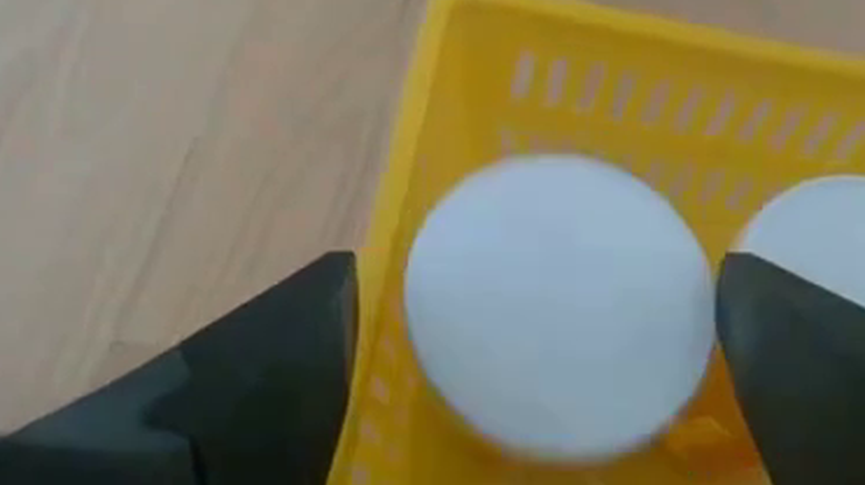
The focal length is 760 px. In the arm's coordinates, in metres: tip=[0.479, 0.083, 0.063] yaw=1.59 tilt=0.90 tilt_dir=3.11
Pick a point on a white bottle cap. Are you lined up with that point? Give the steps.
White bottle cap: at (558, 304)
Where the gripper would land if lowered straight down: (534, 306)
Offset right in the image ≈ 0.003 m
Offset up in the image ≈ -0.001 m
Image right, in the arm's axes = (cos(yaw), sin(yaw)) = (cos(1.59), sin(1.59)) = (-0.019, 1.000)
Image up, in the arm's axes = (-sin(yaw), cos(yaw)) = (-1.000, -0.019)
Move = offset right × image right + offset up × image up = 0.003 × (-0.019, 1.000) + (-0.001) × (-1.000, -0.019) = (0.001, 0.003) m
Target = tip + move = (0.479, 0.083) + (0.001, 0.003) = (0.480, 0.086) m
Distance to move = √(0.001² + 0.003²) = 0.003 m
Lined up (within 0.02 m)? 0.003 < 0.02, so yes
